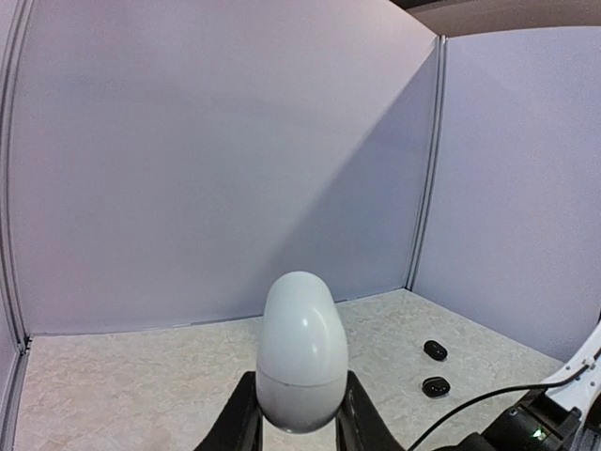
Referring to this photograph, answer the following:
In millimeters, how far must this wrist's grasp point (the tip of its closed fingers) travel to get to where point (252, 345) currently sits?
593

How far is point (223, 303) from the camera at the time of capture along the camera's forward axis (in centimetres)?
73.7

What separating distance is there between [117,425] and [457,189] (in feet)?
3.564

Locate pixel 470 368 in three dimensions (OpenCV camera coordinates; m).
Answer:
(0.387, 0.332, 0.597)

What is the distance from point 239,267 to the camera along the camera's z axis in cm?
74.0

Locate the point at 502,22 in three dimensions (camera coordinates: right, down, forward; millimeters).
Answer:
(1084, -1054, 1223)

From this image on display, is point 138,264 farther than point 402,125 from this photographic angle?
No

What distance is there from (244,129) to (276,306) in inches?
25.01

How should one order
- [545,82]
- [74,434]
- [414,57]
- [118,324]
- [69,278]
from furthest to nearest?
1. [414,57]
2. [545,82]
3. [118,324]
4. [69,278]
5. [74,434]

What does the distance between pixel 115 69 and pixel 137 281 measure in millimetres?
435

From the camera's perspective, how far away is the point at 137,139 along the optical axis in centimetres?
55.8

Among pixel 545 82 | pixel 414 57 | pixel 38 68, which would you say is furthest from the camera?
pixel 414 57

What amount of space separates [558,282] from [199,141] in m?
0.981

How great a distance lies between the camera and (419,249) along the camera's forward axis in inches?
43.25

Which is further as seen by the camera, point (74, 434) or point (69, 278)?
point (69, 278)

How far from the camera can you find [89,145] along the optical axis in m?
0.509

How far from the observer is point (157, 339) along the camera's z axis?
0.594 m

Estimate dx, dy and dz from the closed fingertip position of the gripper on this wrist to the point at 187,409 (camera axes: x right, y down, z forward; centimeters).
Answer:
(-17.4, 24.2, 33.1)

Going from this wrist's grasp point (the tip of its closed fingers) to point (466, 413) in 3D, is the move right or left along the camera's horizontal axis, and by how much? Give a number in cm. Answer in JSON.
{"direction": "right", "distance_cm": 30.5}

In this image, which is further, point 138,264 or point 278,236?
point 278,236

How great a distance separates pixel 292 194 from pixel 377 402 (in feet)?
1.654

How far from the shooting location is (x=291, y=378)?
7.3 centimetres

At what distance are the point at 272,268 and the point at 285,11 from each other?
2.071 feet

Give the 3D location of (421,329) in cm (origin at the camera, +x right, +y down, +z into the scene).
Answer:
(33.1, 29.0, 78.3)

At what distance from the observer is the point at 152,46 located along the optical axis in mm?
525

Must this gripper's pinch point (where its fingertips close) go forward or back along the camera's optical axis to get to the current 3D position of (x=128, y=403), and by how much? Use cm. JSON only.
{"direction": "forward", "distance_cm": 30.8}

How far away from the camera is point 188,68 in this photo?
575mm
